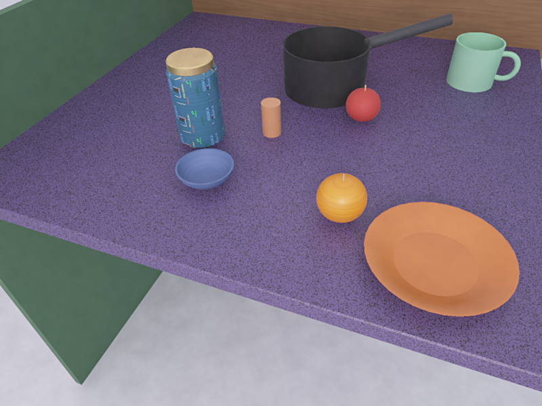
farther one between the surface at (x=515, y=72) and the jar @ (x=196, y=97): The surface at (x=515, y=72)
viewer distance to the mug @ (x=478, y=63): 0.823 m
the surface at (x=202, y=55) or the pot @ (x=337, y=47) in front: The surface at (x=202, y=55)
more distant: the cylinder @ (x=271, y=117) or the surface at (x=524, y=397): The surface at (x=524, y=397)
